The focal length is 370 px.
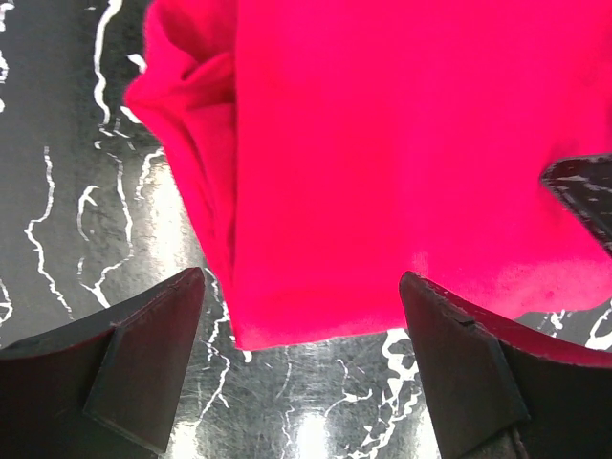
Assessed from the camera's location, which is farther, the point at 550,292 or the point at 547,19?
the point at 550,292

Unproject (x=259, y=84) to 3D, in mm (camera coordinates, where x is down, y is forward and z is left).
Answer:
(-58, 146, 19)

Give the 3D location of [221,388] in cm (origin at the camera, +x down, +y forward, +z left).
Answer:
(8.8, 20.9, 4.9)

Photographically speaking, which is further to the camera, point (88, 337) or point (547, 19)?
point (547, 19)

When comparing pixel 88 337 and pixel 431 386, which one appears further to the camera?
pixel 431 386

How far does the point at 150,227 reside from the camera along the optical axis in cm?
18.3

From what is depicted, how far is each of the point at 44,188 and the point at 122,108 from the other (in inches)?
2.11

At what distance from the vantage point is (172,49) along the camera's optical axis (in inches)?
5.51

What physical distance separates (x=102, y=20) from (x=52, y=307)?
139mm

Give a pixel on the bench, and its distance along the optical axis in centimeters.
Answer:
(57, 143), 16.9 centimeters

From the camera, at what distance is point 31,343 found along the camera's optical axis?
0.241 ft

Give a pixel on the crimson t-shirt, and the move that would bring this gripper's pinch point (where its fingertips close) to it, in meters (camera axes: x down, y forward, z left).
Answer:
[382,172], offset (-0.045, 0.010, -0.034)

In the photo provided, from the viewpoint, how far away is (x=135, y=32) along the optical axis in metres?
0.16

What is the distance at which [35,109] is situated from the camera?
165 millimetres

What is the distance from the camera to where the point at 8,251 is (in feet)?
0.59

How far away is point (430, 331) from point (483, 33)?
11.9 centimetres

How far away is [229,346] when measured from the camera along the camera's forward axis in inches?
8.02

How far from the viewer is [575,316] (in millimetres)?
223
